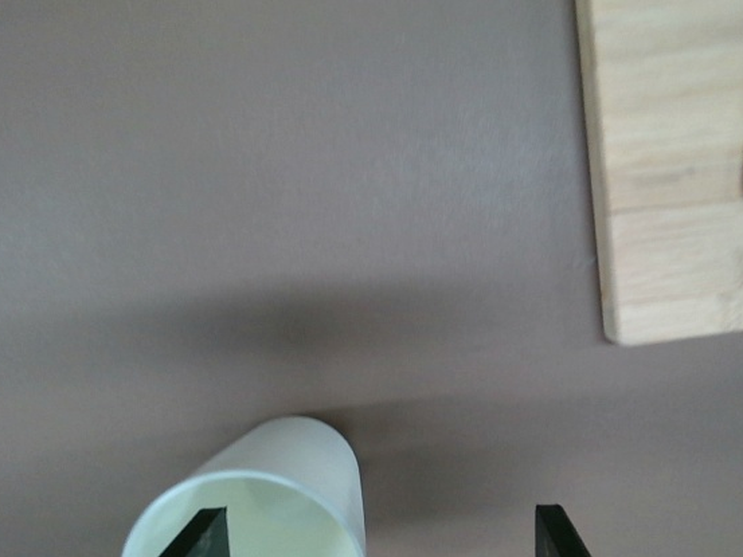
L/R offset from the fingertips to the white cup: Left 3 cm.
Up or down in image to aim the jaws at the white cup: Up.
